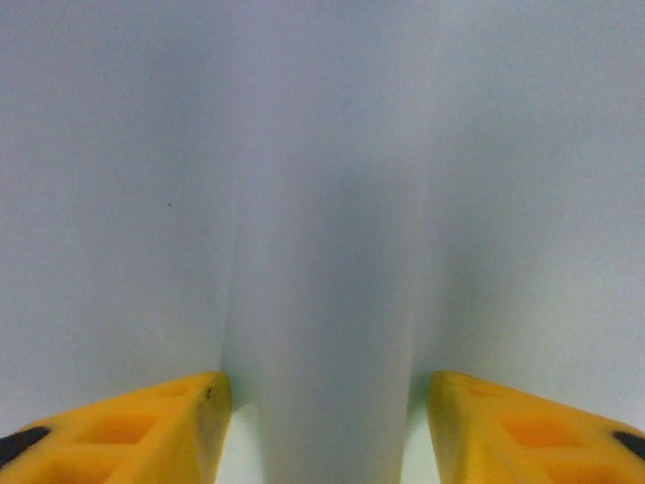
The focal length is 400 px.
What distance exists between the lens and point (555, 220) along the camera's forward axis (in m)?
0.081

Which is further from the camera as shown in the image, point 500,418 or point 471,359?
point 471,359

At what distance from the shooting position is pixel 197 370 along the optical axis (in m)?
0.091

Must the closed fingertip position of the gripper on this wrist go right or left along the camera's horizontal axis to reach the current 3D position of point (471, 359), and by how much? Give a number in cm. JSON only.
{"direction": "right", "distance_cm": 3.3}

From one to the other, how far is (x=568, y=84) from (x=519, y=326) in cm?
5.1

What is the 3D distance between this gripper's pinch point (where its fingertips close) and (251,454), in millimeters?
29

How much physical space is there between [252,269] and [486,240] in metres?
0.049

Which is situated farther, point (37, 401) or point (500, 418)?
point (37, 401)

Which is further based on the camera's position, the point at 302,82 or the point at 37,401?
the point at 37,401

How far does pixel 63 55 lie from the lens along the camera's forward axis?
0.071m

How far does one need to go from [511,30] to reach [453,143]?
22mm

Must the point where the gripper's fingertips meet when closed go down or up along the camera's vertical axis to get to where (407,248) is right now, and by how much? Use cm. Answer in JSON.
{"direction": "up", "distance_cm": 2.8}

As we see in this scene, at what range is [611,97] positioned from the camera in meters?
0.074

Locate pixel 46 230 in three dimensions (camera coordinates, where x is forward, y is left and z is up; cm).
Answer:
(8.1, 5.7, 0.2)

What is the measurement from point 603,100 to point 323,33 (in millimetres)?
54

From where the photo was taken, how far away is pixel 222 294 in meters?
0.085

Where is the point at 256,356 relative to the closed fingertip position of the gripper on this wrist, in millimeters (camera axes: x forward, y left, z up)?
(-6, 16, 4)

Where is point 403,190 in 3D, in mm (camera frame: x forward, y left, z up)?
(79, -16, 10)

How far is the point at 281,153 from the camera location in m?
0.077

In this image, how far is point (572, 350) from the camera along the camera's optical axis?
9.1 cm

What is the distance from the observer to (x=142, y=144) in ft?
0.249

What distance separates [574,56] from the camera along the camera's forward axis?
0.236 feet

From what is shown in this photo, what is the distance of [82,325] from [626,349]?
0.406 ft

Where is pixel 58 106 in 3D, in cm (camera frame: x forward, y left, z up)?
(7.4, 4.9, 2.5)

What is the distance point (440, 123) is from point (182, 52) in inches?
1.94
